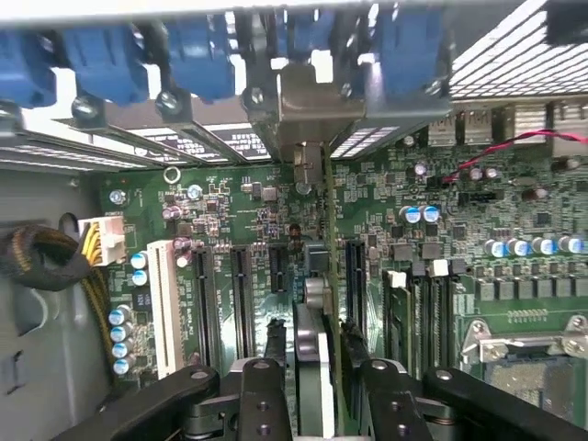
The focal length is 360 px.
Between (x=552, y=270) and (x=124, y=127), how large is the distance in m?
0.219

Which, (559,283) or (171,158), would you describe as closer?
(171,158)

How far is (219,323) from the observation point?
19.8 centimetres

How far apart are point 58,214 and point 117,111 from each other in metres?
0.114

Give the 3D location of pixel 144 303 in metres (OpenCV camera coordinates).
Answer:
(-0.080, 0.043, 0.194)

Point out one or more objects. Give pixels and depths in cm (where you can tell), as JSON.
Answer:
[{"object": "gpu", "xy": [319, 276]}, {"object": "motherboard", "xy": [239, 211], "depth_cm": 19.5}]

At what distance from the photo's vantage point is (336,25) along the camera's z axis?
0.072 m

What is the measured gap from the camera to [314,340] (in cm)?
12.3

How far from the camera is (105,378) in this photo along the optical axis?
19.9cm

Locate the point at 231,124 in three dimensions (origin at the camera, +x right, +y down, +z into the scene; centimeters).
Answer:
(-1.6, -2.6, 9.3)

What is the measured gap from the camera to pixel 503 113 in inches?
6.73

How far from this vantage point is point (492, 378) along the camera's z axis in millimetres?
199

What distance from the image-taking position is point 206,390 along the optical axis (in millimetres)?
92

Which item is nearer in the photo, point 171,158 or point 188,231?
point 171,158

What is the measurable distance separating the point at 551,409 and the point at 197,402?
0.211m

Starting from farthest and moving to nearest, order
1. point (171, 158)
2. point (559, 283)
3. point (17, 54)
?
point (559, 283)
point (171, 158)
point (17, 54)

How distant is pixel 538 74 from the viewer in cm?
12.6

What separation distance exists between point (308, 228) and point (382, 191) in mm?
44
